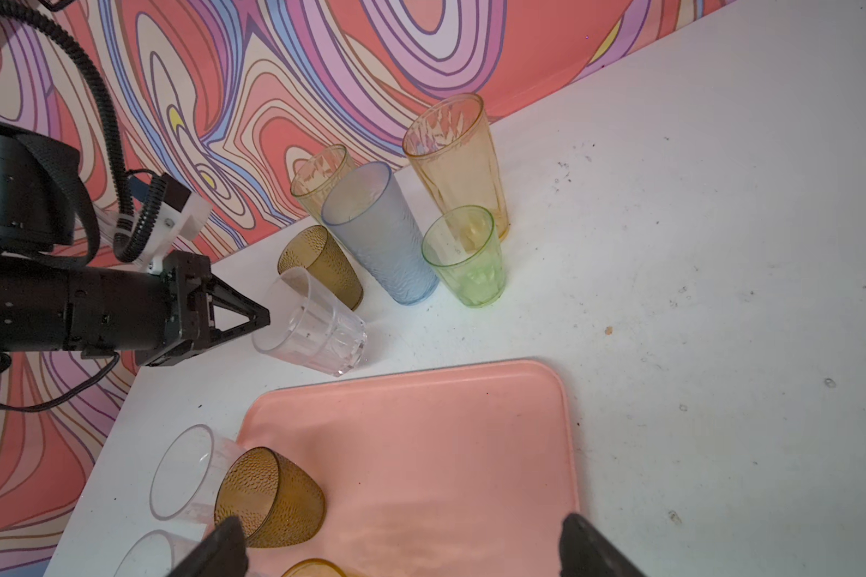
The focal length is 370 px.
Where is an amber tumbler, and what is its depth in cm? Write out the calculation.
Pixel: (270, 492)
Edge pixels: (226, 474), (314, 533)
Size in the image = sqrt((314 - 226)^2 + (533 - 474)^2) = 106 px
Actual size ≈ 9.4 cm
Distance from the camera = focal length * actual size / size in the image = 370 * 9.4 / 106 = 32.8 cm
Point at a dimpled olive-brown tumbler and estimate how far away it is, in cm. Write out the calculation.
Pixel: (342, 280)
Edge pixels: (288, 243), (358, 278)
Size in the image = sqrt((358 - 288)^2 + (278 - 243)^2) = 78 px
Actual size ≈ 9.9 cm
Distance from the camera = focal length * actual size / size in the image = 370 * 9.9 / 78 = 47.0 cm
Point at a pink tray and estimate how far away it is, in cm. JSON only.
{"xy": [437, 455], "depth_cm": 32.8}
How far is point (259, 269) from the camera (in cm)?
68.9
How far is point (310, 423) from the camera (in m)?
0.42
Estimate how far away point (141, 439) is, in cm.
58.8
